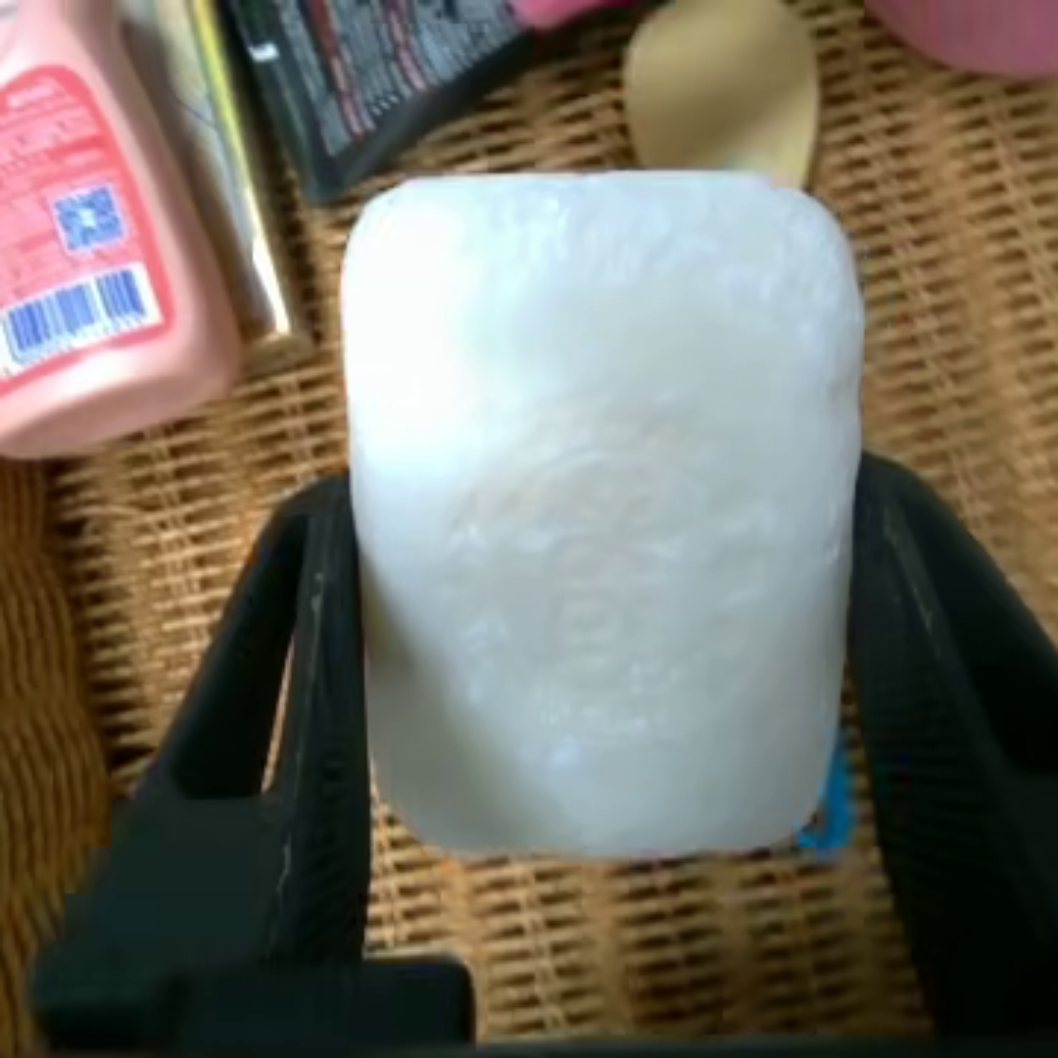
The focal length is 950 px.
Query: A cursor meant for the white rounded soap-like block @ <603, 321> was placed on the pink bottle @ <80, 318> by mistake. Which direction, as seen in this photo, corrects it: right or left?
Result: right
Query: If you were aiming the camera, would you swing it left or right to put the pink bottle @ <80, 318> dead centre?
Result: left
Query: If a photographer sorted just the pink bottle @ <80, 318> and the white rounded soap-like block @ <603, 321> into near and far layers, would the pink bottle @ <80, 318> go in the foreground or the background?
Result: the background
